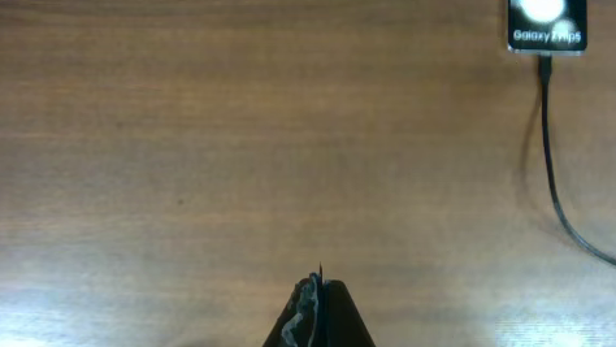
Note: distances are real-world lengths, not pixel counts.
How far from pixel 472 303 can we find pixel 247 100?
0.26 meters

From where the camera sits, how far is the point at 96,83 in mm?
369

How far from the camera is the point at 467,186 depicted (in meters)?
0.36

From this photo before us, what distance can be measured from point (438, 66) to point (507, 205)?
13.5 centimetres

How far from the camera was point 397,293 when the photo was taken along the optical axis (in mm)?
360

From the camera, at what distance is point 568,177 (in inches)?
14.04

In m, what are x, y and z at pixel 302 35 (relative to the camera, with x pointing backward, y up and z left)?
(-0.365, 0.121, 0.005)

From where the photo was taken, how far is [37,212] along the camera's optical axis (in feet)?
1.21

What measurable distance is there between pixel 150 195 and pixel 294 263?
135 millimetres

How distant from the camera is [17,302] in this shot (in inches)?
14.48

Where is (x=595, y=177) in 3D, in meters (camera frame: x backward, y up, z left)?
(-0.356, -0.004, -0.253)

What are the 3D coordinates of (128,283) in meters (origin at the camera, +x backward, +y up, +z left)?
(-0.366, -0.092, 0.150)

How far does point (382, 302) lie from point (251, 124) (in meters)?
0.19

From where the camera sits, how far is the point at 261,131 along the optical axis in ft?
1.20

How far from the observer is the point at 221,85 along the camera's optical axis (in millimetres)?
366

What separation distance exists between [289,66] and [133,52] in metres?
0.14

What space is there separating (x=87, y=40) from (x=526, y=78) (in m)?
0.39

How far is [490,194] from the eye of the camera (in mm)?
358
